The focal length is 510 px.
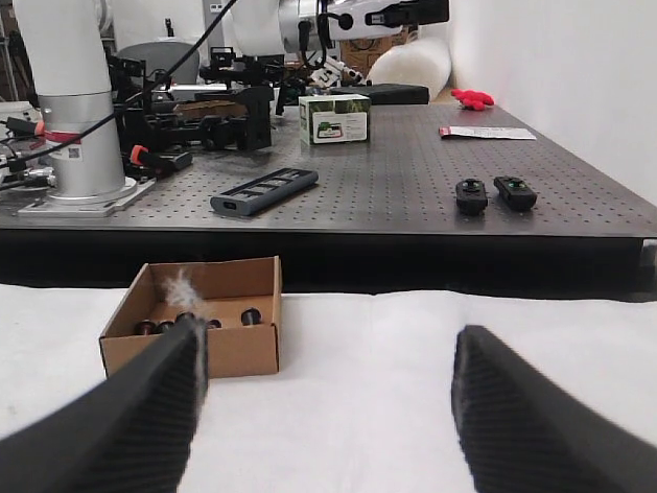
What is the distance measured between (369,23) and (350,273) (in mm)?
328

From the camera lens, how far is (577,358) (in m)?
0.470

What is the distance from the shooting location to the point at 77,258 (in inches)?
26.49

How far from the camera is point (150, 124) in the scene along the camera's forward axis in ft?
3.450

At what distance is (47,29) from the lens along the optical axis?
0.642 metres

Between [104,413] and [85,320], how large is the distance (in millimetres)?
527

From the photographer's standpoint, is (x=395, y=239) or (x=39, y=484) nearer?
(x=39, y=484)

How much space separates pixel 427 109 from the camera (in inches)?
61.73

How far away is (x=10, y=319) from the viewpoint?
0.559 m

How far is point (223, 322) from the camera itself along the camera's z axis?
0.543 meters

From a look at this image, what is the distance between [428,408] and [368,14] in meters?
0.497

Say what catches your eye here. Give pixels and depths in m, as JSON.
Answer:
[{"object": "cardboard box", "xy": [244, 351], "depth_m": 0.448}]

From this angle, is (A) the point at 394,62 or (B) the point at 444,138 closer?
(B) the point at 444,138

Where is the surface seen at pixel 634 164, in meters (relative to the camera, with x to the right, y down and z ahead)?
(0.452, -0.121, 0.753)

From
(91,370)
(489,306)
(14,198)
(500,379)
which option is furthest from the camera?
(14,198)

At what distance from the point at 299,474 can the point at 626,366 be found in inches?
11.96

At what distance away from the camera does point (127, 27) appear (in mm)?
6133

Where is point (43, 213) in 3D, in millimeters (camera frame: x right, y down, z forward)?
(-381, -44, 693)
